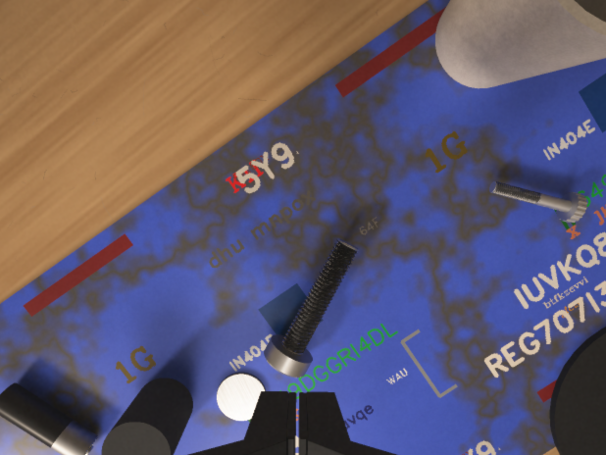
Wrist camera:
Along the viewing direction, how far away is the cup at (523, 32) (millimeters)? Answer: Roughly 118 mm.
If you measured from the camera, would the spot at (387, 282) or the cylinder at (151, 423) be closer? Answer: The cylinder at (151, 423).
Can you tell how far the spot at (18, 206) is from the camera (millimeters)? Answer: Roughly 190 mm.
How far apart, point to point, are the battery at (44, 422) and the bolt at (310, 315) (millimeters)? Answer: Roughly 140 mm.
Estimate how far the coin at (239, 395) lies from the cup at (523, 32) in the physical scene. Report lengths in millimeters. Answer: Roughly 195 mm.
